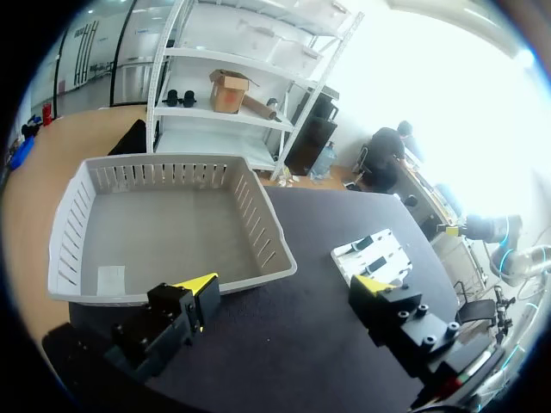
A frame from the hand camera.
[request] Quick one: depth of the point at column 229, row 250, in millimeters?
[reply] 274
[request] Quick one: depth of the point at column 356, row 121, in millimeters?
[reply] 2103
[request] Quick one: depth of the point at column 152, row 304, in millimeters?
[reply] 58
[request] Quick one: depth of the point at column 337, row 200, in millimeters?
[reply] 510
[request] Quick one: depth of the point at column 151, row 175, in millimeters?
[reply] 265
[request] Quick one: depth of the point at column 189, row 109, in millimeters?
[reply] 940
